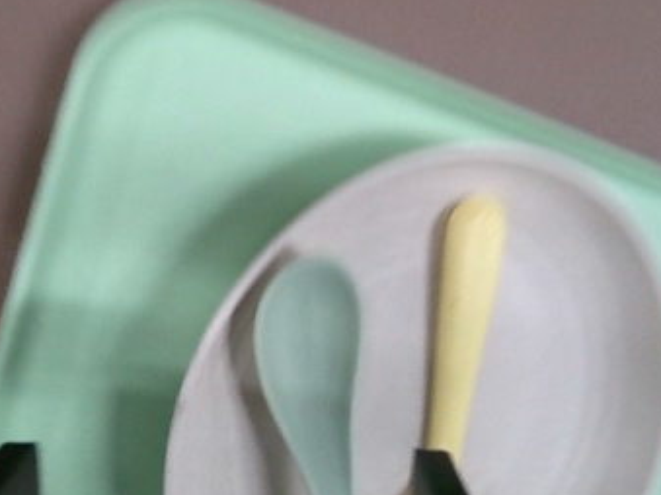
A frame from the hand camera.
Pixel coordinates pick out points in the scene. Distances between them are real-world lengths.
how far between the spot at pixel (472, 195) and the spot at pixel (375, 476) approx. 9.9cm
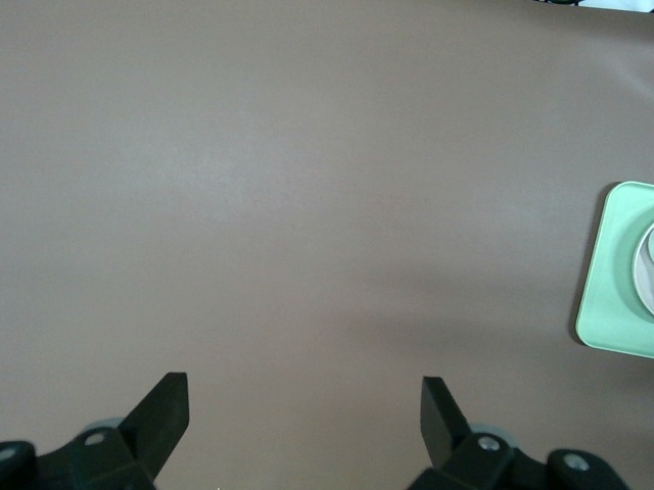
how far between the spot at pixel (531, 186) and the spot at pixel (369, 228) approx. 26.3cm
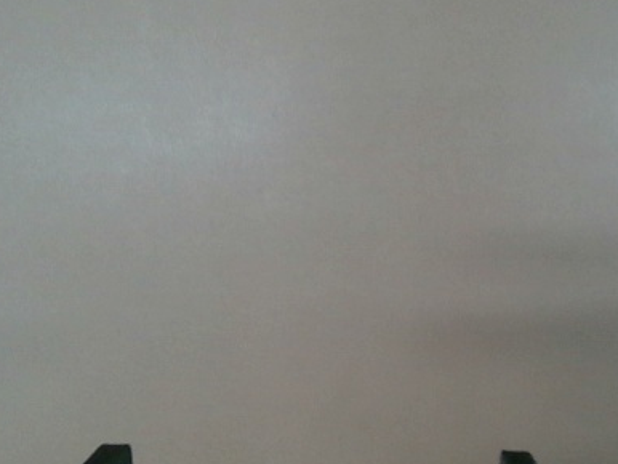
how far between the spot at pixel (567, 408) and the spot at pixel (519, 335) approx. 9.3cm
